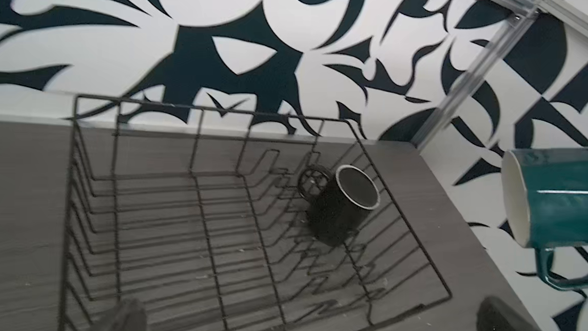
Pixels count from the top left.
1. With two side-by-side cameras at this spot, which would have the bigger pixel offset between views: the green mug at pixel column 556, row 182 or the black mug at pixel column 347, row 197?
The green mug.
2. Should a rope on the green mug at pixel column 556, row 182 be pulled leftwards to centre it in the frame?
Yes.
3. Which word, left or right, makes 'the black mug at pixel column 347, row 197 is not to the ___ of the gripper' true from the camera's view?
Left.
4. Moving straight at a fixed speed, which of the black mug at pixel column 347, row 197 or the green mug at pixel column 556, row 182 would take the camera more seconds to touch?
The black mug.
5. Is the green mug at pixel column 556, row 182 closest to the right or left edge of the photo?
Right.
